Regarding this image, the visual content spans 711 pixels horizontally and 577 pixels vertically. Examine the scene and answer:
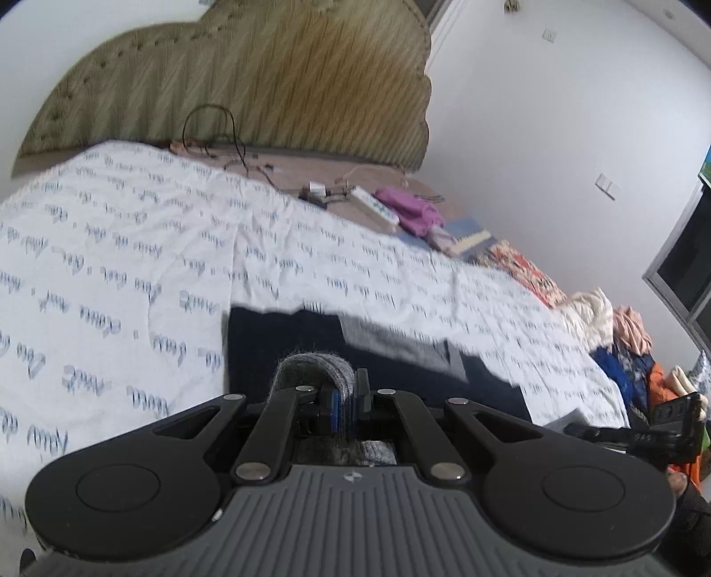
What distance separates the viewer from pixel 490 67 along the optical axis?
168.9 centimetres

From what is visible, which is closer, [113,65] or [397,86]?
[113,65]

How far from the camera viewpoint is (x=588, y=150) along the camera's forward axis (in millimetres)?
1537

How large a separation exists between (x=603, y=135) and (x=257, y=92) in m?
2.036

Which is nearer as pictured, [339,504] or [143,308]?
[339,504]

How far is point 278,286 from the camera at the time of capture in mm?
414

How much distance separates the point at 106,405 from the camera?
0.633 ft

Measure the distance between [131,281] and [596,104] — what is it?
2459 mm

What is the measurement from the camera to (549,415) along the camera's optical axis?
475mm

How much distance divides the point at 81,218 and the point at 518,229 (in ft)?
7.152

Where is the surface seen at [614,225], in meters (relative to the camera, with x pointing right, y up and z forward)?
(1.678, 0.463, 1.568)

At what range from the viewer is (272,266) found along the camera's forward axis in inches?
17.27

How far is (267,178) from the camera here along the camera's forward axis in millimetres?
804

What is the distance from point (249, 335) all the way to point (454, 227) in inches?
47.83

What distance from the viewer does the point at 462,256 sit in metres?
1.090

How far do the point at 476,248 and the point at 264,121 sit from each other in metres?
0.923

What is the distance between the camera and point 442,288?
65.0 centimetres

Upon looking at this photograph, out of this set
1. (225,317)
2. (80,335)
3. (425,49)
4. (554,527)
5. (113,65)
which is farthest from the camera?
(425,49)

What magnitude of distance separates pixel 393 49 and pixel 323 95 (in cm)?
40.9

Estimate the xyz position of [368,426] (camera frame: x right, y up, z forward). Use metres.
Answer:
(0.006, -0.041, 0.101)

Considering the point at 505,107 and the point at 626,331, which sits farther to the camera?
the point at 505,107

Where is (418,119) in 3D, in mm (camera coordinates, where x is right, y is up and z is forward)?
(381, 1007, 1636)

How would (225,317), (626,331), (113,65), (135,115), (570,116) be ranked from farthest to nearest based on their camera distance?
(570,116), (626,331), (135,115), (113,65), (225,317)
